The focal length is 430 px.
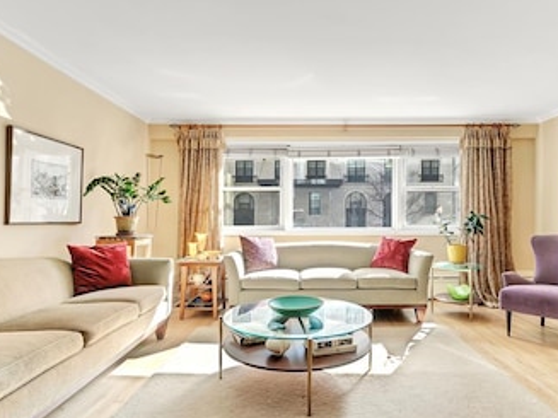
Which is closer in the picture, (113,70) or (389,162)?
(113,70)

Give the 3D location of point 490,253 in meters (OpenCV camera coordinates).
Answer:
(2.67, 0.56, 5.28)

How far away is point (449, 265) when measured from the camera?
14.8 ft

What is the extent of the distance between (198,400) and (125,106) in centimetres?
367

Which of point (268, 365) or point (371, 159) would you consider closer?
point (268, 365)

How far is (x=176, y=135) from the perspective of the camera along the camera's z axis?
18.7 feet

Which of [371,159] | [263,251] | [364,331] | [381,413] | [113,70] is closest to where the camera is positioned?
[381,413]

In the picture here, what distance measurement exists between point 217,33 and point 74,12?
2.97 feet

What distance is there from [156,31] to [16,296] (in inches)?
77.7

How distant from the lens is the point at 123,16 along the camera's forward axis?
2931mm

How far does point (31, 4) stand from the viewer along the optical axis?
283 cm

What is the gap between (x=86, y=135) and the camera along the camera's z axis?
14.0 ft

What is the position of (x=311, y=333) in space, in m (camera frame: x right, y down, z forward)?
(0.20, 0.72, 2.45)

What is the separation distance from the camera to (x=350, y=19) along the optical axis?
2852 millimetres

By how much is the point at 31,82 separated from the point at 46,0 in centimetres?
92

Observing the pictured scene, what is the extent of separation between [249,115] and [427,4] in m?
3.04

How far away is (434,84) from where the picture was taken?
4133 millimetres

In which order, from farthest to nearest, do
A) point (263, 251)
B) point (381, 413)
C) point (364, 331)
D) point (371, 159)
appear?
point (371, 159) → point (263, 251) → point (364, 331) → point (381, 413)

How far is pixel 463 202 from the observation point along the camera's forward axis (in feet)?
17.8

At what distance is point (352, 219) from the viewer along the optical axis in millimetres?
5826

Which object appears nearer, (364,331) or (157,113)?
(364,331)

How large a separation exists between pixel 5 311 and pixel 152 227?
3085mm

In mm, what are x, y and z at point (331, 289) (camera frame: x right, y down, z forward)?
(553, 818, 4344)
